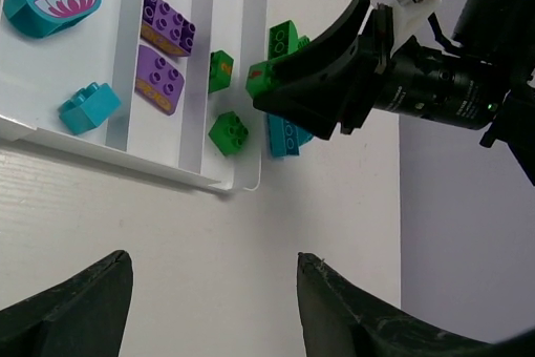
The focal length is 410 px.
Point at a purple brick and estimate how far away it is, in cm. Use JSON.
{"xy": [159, 82], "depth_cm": 35.2}
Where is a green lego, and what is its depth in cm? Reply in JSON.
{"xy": [228, 132], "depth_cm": 41.9}
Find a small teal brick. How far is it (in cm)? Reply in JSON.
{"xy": [94, 103], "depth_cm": 29.6}
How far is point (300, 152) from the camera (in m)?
0.565
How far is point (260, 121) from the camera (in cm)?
44.6
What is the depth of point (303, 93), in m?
0.364
